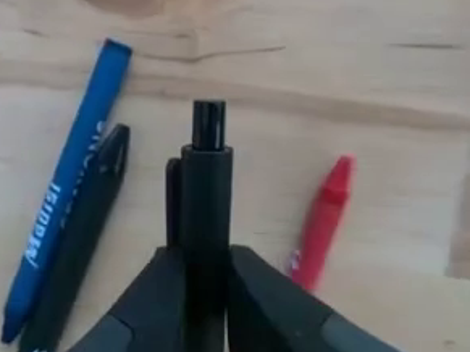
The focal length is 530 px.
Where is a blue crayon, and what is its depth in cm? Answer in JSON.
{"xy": [115, 52], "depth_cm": 13.4}
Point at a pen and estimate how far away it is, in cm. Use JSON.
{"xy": [309, 254], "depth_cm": 14.1}
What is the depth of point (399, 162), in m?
0.139
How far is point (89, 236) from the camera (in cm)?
14.0
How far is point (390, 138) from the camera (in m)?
0.139
